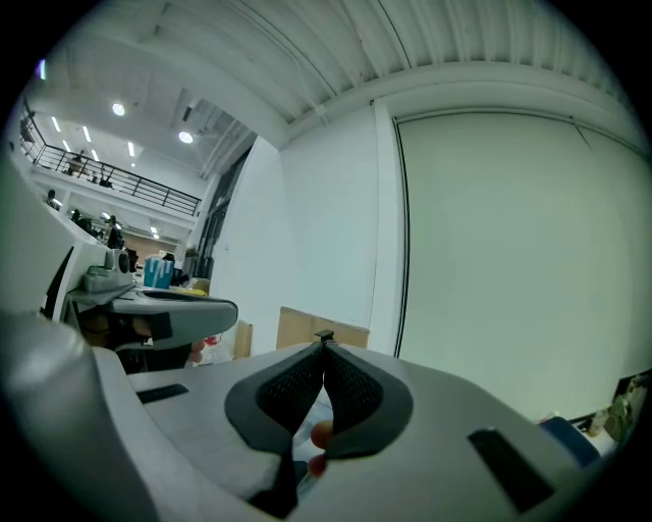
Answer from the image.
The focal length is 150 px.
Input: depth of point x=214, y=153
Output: ~3.86 m
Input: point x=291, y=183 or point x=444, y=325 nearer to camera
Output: point x=444, y=325
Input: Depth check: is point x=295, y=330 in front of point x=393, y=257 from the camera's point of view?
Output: no
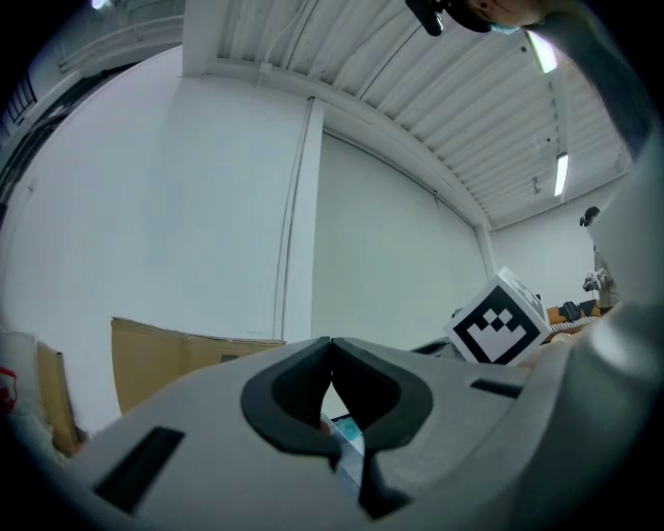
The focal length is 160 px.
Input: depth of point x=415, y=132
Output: ~1.46 m
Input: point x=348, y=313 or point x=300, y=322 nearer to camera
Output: point x=300, y=322
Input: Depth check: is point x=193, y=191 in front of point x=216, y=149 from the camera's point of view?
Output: yes
